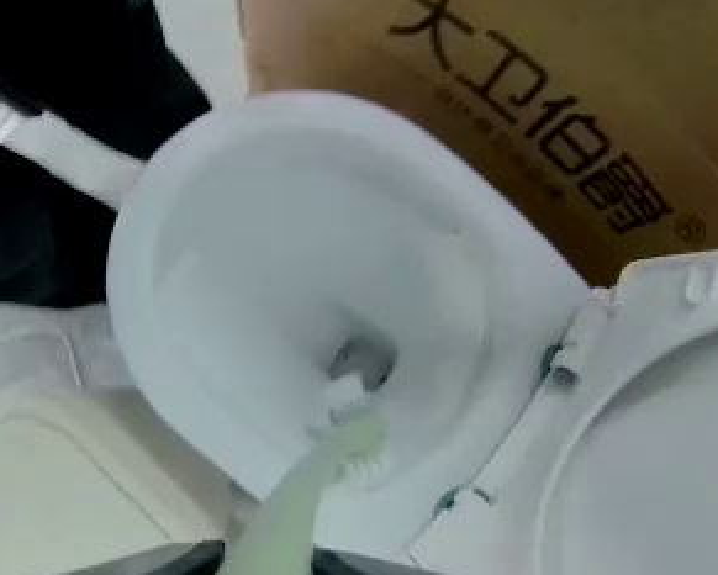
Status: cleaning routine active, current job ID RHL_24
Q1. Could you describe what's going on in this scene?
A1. The view looks down into a white toilet bowl, with a pale green brush with white bristles reaching in from the bottom. A brown cardboard box with dark Chinese characters stands behind it, and the white seat and lid are at the right. Some black and white items are at the left, with a cream-coloured surface at the lower left.

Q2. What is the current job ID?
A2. The current job ID is RHL_24.

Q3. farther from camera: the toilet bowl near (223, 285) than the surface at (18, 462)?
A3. yes

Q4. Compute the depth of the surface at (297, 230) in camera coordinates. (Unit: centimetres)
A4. ~42.7cm

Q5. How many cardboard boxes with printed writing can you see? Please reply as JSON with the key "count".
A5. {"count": 1}

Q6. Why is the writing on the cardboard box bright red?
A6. It isn't red; the writing is dark.

